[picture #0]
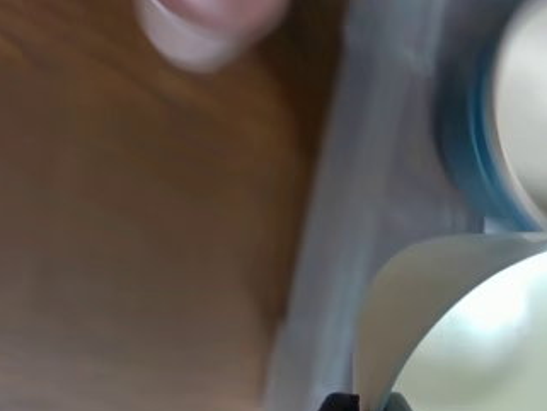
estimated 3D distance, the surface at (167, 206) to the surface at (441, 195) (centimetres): 19.6
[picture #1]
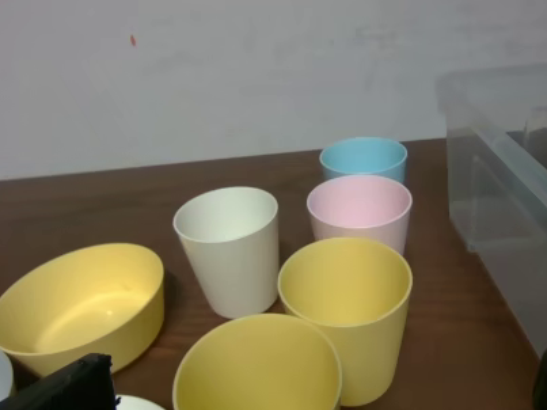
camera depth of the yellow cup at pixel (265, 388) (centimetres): 24.5
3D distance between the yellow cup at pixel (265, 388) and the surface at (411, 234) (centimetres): 22.7
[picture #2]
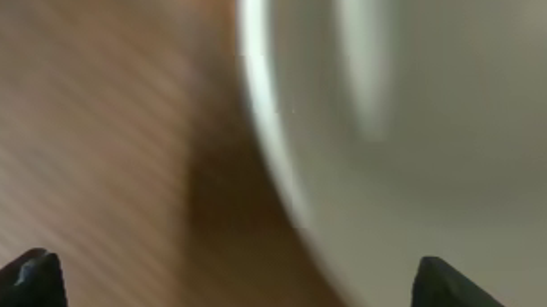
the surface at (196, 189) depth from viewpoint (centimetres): 16.0
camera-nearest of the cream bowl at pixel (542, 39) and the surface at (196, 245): surface at (196, 245)
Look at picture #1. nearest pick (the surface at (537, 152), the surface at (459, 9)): surface at (537, 152)
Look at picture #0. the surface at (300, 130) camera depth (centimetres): 37.5
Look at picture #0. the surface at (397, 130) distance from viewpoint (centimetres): 39.5
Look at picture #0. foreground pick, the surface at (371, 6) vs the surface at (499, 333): surface at (499, 333)
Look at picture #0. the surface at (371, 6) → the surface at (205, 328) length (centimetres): 25.1
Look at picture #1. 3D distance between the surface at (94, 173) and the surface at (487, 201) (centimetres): 53.0
